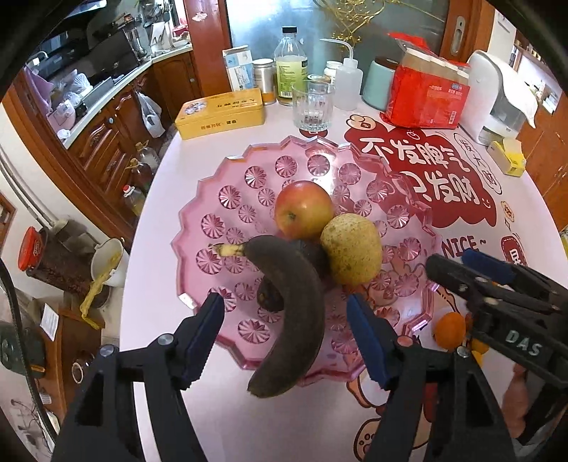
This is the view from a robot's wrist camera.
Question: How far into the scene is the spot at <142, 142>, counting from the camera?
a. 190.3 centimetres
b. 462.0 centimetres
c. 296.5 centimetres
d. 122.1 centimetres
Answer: d

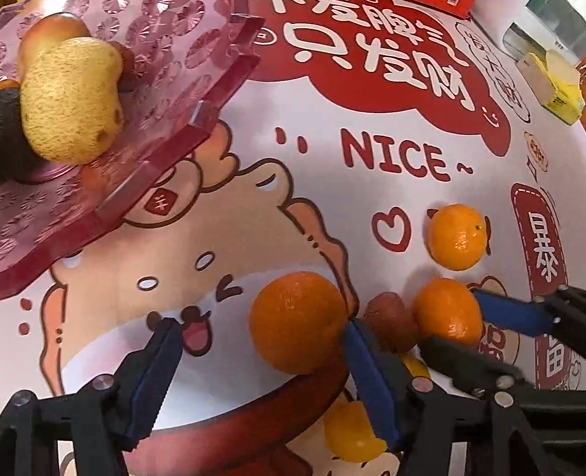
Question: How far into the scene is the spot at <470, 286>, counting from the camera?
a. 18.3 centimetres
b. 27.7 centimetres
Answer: a

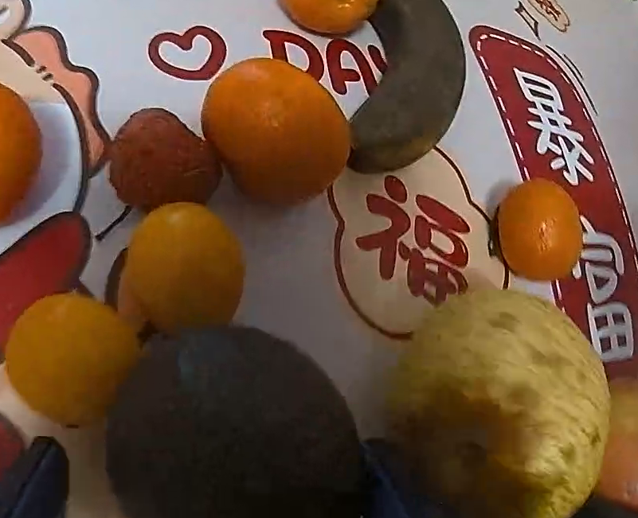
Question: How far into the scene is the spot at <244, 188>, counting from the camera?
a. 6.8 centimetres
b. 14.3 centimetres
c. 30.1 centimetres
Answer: b

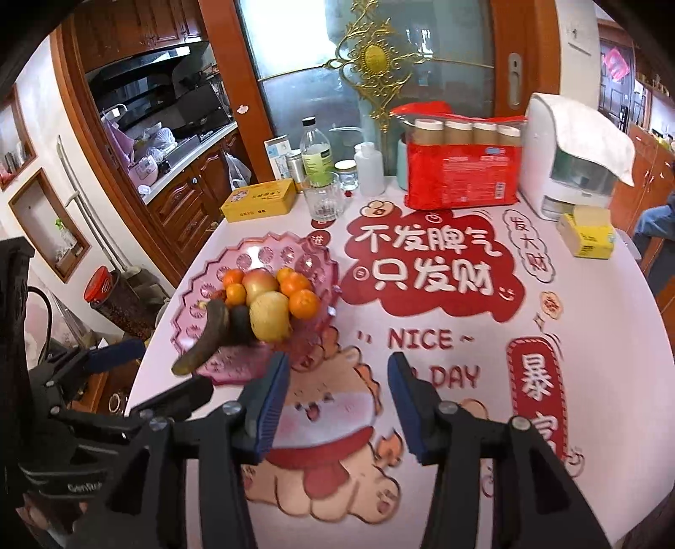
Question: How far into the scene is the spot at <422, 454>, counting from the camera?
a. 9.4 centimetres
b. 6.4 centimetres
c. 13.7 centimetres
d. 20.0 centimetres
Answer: b

